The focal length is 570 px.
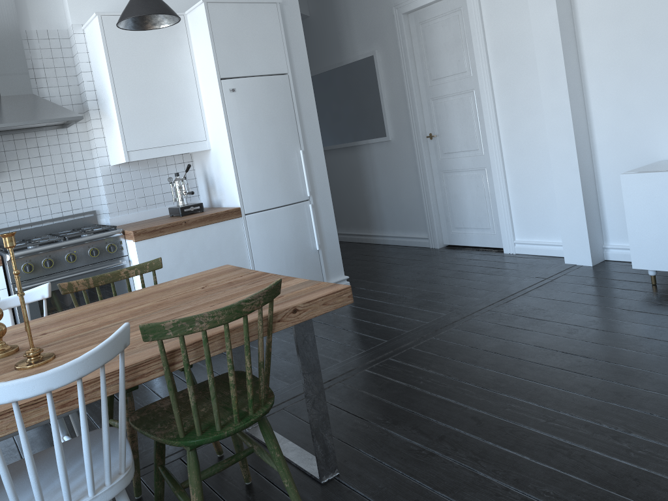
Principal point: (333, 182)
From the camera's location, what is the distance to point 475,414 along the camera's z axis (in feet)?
7.94

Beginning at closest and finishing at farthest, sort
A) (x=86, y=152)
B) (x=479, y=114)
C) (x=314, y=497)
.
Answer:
(x=314, y=497) → (x=86, y=152) → (x=479, y=114)

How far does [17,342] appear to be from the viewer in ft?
6.71

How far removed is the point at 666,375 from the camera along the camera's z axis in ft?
8.14

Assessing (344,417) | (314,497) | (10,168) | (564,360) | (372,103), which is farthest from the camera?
(372,103)

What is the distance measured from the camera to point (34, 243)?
3590 mm

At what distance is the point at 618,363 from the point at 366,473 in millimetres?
1334

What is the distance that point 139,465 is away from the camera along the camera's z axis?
8.06 feet

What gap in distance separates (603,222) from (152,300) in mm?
3440

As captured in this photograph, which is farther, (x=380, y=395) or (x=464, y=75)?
(x=464, y=75)

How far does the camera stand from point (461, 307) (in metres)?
3.83

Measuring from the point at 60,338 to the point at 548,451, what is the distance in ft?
5.87

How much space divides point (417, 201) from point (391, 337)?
261 centimetres

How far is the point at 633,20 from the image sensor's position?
3.93m

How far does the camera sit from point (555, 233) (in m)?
4.71

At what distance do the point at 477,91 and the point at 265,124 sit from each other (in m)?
2.04

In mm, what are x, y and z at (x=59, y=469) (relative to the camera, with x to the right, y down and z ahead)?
(-669, 700, 1399)

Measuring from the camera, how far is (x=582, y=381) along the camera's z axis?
2.55 meters

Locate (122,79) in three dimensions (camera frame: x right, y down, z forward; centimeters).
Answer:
(-148, -71, 402)

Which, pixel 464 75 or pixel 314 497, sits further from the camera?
pixel 464 75

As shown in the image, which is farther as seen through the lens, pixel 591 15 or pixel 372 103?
pixel 372 103

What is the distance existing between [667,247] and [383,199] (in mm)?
3256

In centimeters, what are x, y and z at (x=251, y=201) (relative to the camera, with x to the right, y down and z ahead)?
(-60, 15, 420)
